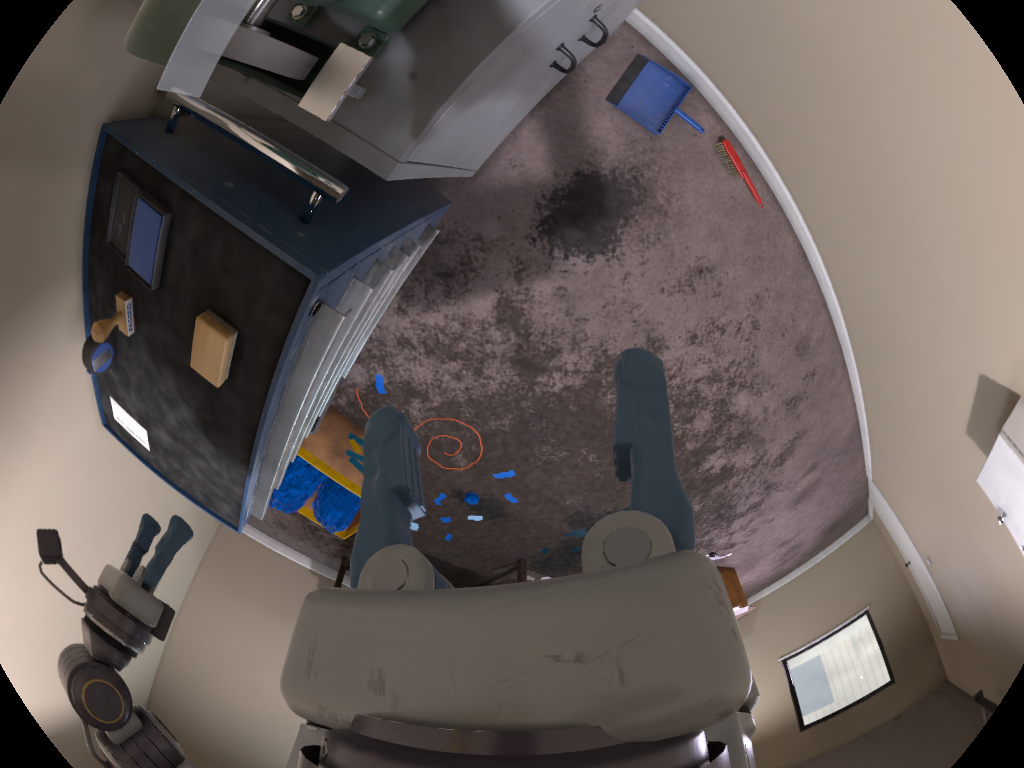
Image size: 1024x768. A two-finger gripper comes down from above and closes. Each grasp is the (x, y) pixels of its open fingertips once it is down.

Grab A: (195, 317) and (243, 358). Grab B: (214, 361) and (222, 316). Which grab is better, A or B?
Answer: A

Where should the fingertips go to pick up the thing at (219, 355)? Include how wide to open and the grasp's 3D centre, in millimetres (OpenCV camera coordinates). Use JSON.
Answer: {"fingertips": [[200, 307], [242, 348]], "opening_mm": 80, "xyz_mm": [-341, -66, 310]}

